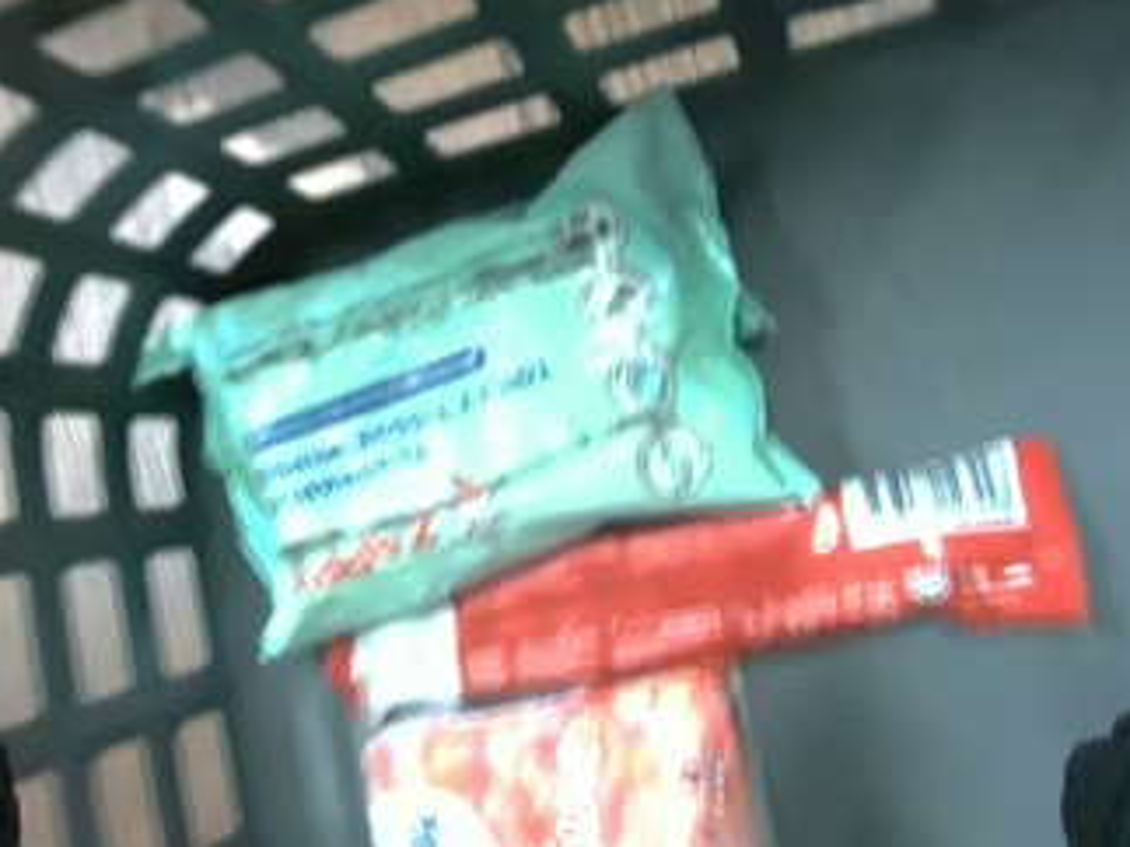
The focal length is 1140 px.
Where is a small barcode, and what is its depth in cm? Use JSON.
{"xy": [956, 495], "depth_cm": 21.1}
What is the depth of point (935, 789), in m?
0.217
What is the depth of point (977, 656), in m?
0.217
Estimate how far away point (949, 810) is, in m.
0.216
